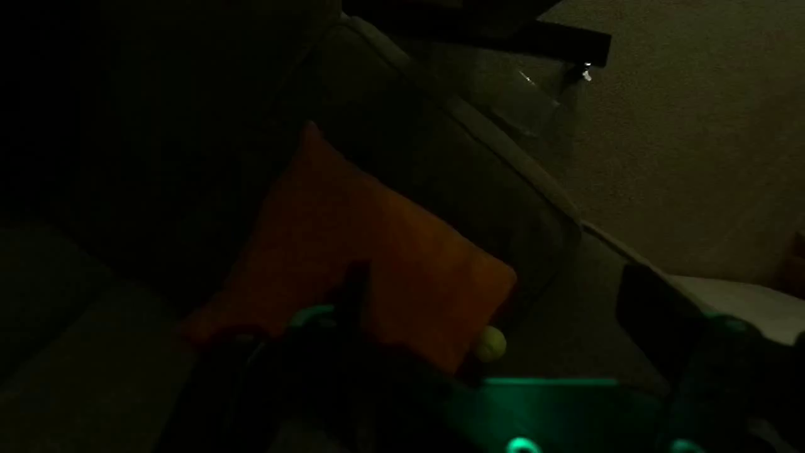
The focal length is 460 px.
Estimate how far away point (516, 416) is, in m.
0.084
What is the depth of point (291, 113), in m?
0.759
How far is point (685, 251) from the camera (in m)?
1.293
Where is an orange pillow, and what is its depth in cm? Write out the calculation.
Position in the image: (336, 221)
Endpoints: (252, 232), (461, 362)
Size in the image = √((461 - 252)² + (362 - 232)²) = 246 px
Actual size ≈ 38.2 cm
Depth = focal length × actual size / size in the image = 460 × 38.2 / 246 = 71.4 cm
